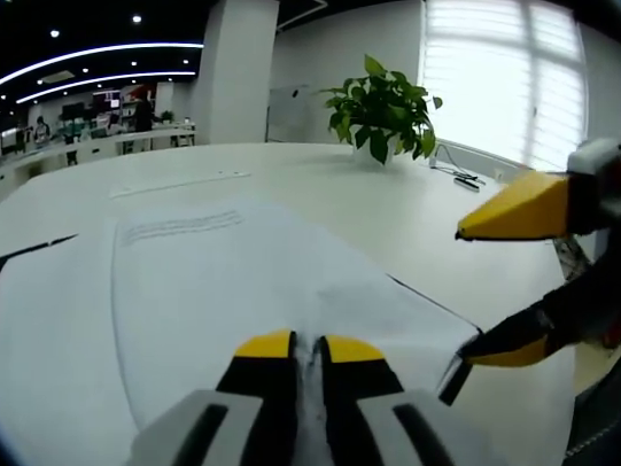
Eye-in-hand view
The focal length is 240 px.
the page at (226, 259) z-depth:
178 millimeters
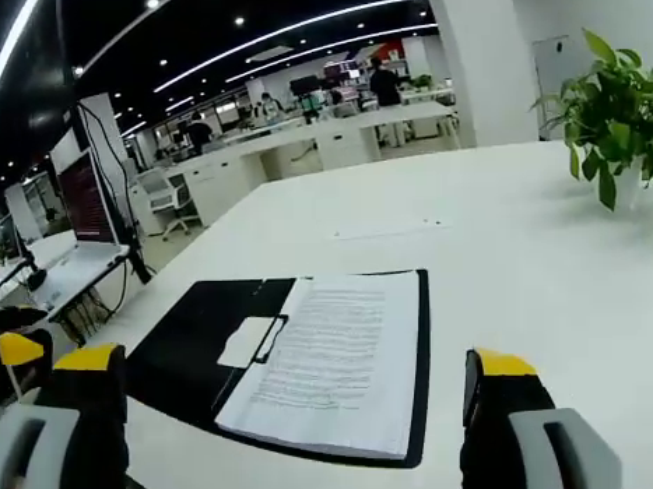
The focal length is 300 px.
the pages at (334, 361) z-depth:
348 millimeters
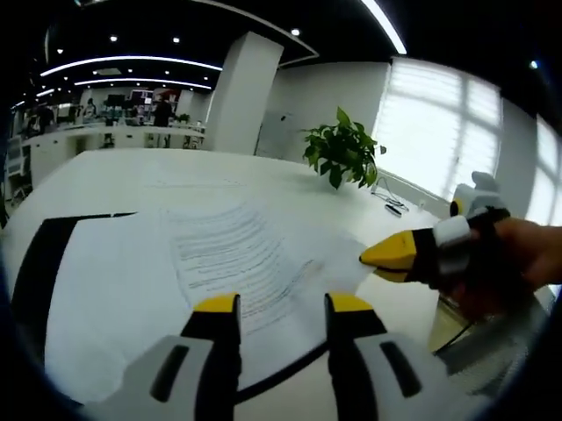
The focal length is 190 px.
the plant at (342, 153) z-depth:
711 millimeters
